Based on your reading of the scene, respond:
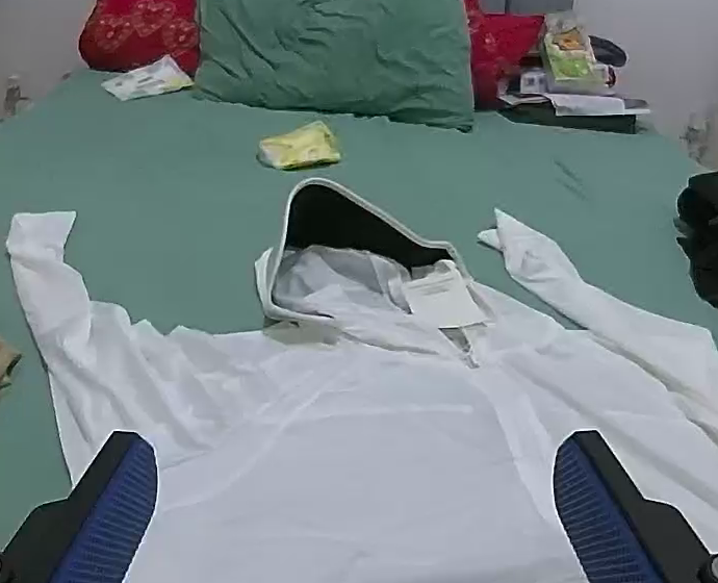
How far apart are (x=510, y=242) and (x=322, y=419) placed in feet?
1.24

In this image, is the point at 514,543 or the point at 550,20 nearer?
the point at 514,543

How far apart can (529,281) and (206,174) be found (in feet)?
1.60

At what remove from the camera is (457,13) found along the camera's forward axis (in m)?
1.21

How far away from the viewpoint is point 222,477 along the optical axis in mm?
393

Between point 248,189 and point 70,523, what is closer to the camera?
point 70,523

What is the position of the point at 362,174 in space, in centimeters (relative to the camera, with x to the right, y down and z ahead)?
(0.5, -17.5, 95.0)

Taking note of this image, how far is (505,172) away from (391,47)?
15.37 inches

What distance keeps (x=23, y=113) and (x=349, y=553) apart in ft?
3.69

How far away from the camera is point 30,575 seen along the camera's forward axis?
0.07m

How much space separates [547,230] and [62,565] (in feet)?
2.67

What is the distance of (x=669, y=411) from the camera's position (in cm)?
48.9

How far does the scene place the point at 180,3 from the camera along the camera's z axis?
1.38 metres

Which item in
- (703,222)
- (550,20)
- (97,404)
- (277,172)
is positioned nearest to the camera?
(97,404)

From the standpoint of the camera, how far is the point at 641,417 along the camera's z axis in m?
0.48

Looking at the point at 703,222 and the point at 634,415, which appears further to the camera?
the point at 703,222

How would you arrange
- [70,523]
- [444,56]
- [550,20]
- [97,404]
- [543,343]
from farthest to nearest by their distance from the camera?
[550,20] > [444,56] > [543,343] > [97,404] > [70,523]

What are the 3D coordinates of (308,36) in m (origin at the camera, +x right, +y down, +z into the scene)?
(-0.105, -0.530, 1.263)

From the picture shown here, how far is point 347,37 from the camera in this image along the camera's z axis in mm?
1238

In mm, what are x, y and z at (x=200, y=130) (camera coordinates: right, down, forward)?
(-284, -286, 1097)

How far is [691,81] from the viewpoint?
2.05 m

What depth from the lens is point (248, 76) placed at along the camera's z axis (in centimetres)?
128.6

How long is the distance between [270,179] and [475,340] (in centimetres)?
45.4
